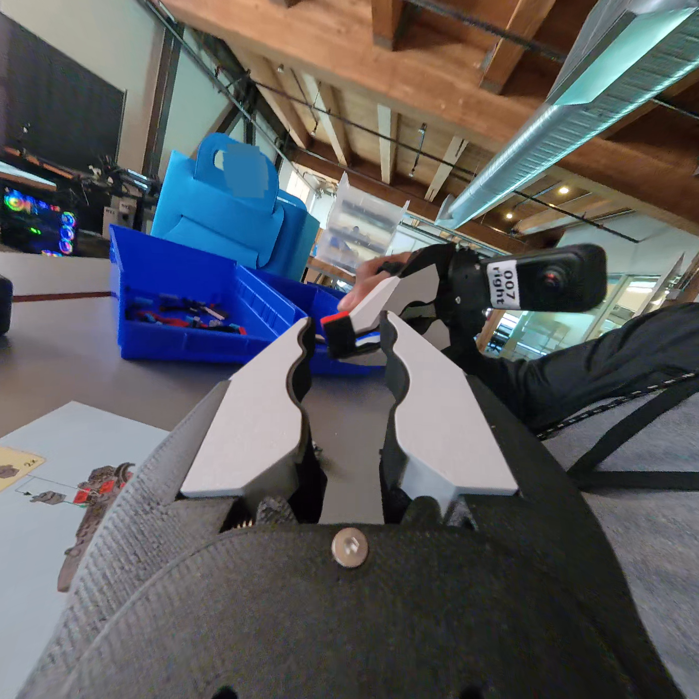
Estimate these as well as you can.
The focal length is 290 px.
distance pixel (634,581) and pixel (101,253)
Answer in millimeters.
4647 mm
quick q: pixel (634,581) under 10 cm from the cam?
No
